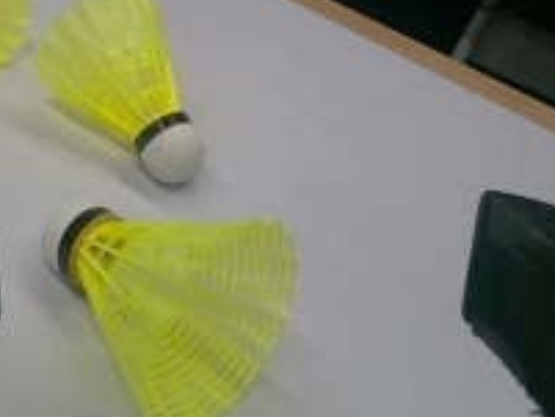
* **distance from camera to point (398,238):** 0.278 m.
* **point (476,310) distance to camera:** 0.101 m.
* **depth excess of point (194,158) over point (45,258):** 0.044 m.
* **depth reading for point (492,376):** 0.235 m.
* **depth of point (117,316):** 0.158 m.
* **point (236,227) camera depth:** 0.163 m.
